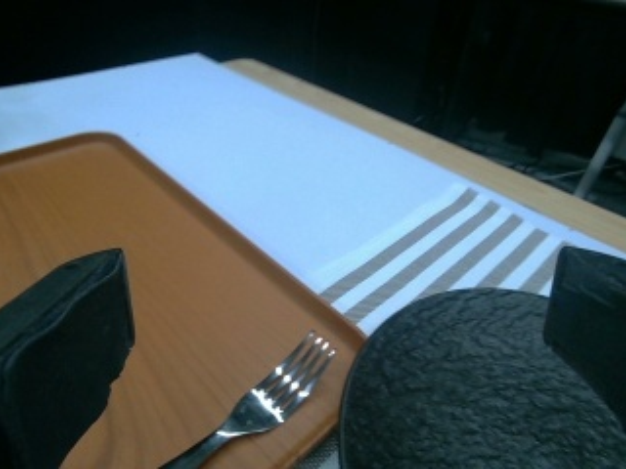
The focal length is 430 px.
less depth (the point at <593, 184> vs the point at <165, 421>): The point at <165, 421>.
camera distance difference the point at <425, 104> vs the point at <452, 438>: 151.4 centimetres.
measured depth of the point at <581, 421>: 22.1 centimetres.
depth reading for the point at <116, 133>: 42.1 centimetres.
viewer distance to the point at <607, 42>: 155.2 centimetres.
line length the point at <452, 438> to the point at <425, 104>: 168.1 centimetres.
